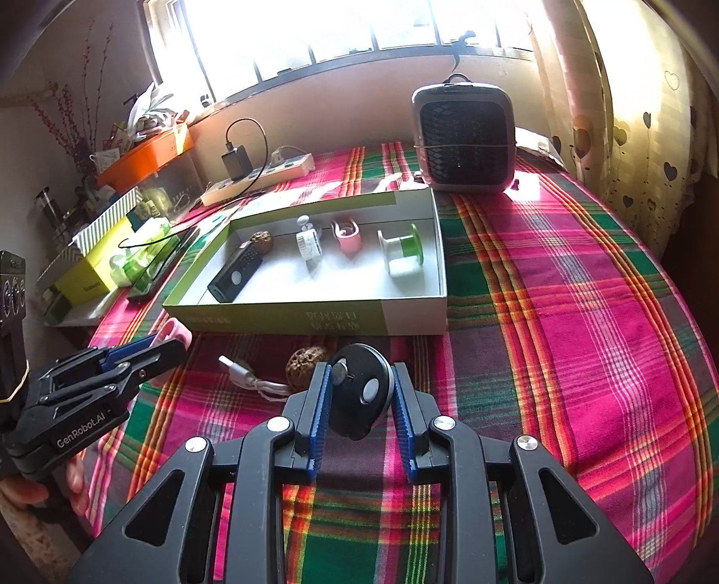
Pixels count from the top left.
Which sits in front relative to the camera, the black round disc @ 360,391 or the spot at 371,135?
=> the black round disc @ 360,391
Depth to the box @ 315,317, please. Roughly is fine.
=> 18 cm
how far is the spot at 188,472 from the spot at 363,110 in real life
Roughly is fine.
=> 66 cm
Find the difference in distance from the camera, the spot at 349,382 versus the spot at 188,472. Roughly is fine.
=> 6 cm
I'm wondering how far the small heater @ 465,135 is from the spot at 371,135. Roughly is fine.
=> 37 cm
